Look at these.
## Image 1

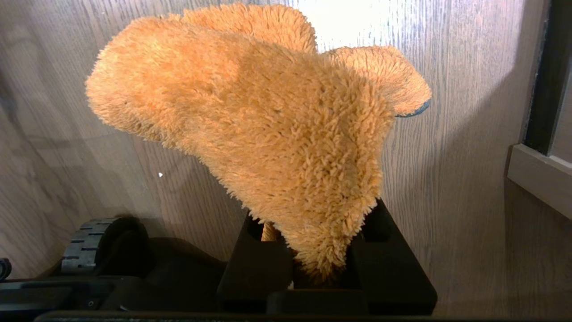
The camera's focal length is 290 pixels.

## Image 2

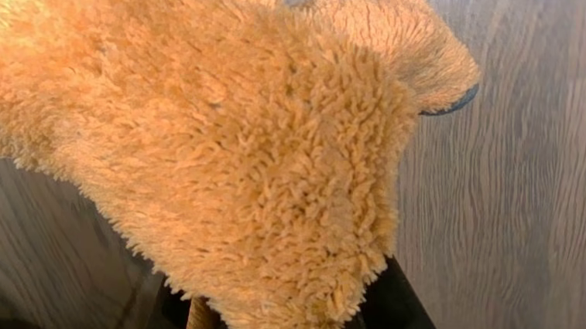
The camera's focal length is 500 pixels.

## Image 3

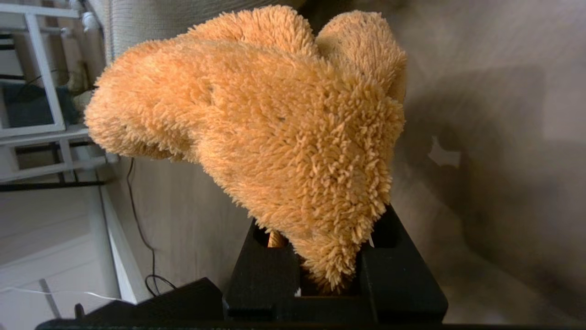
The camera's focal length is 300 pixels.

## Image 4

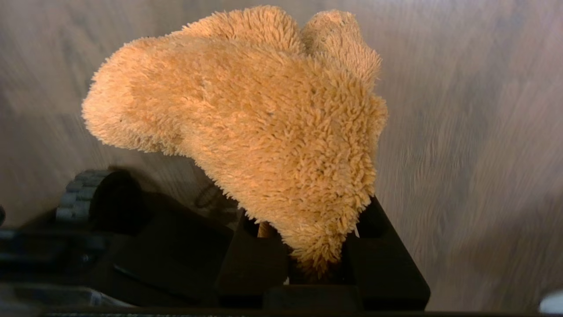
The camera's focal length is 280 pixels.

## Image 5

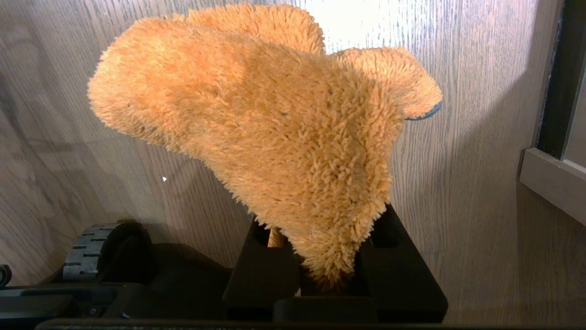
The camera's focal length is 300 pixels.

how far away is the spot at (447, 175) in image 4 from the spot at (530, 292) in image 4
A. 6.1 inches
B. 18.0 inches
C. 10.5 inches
B. 18.0 inches
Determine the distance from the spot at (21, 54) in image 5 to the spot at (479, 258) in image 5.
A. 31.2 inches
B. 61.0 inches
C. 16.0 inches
A. 31.2 inches
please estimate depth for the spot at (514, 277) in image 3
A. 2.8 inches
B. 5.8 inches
B. 5.8 inches
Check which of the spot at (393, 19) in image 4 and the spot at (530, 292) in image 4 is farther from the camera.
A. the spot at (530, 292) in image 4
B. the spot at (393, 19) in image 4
A. the spot at (530, 292) in image 4
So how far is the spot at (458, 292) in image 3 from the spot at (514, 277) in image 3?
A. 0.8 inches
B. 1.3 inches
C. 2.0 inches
B. 1.3 inches
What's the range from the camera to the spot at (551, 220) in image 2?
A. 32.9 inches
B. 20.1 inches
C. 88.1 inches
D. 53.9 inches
B. 20.1 inches
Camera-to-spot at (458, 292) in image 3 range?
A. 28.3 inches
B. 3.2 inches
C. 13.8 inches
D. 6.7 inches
D. 6.7 inches
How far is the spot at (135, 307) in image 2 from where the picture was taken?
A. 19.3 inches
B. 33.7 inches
A. 19.3 inches
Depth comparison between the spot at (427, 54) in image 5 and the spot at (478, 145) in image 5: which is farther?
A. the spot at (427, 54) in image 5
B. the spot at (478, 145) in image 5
B. the spot at (478, 145) in image 5
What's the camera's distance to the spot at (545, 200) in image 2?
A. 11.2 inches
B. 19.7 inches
B. 19.7 inches
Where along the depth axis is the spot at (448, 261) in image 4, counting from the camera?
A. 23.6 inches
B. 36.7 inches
A. 23.6 inches
